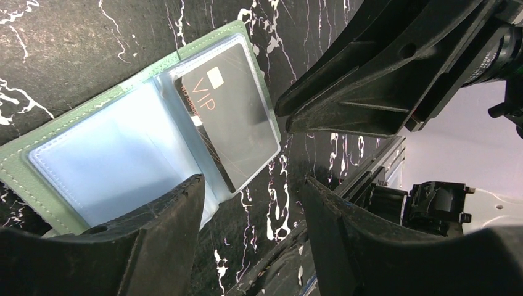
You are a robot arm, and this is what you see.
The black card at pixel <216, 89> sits 59 millimetres from the gripper's fingertips.
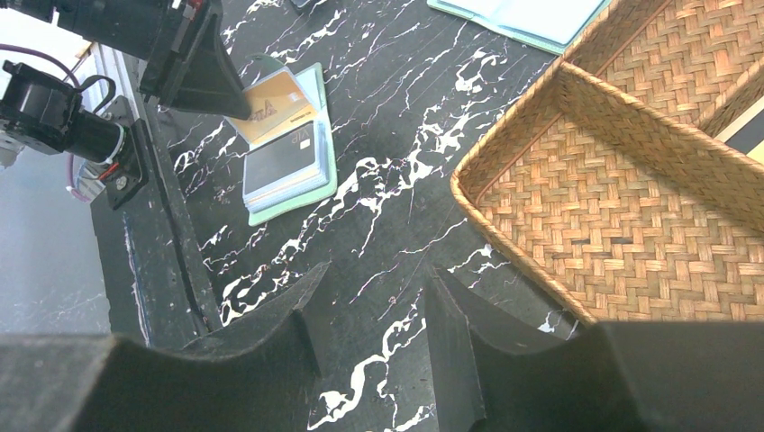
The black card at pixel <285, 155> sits 259 millimetres from the gripper's fingertips.
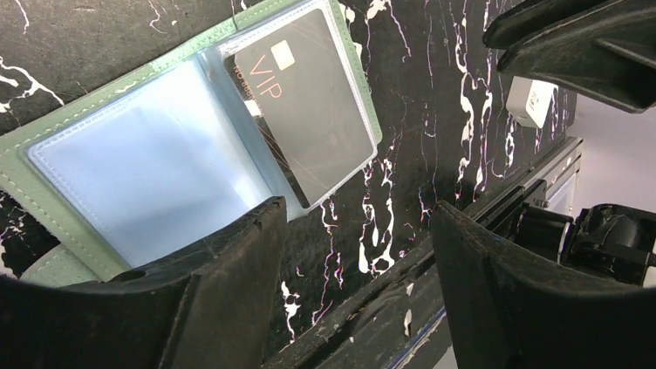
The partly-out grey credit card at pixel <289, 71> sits 70 millimetres from the gripper's fingertips.
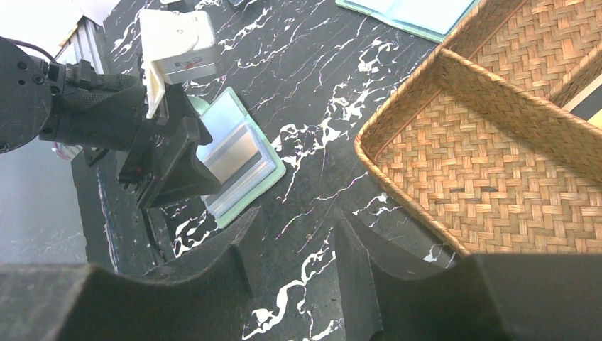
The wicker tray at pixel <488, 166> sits 184 millimetres from the gripper's fingertips.
